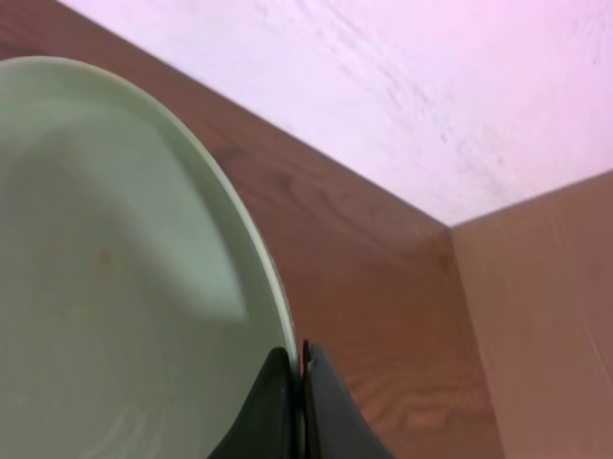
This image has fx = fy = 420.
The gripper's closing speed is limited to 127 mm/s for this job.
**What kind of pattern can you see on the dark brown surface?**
It has faint streaks that look like wood grain.

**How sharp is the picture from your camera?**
The picture is rather soft and blurry overall, with little fine detail.

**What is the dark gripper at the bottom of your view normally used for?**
It is normally used for gripping and holding objects.

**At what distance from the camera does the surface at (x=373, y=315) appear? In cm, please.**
53.7 cm

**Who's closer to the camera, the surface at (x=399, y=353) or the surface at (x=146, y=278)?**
the surface at (x=146, y=278)

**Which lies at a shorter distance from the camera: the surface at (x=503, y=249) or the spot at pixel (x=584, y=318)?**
the spot at pixel (x=584, y=318)

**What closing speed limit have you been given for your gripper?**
127 mm/s

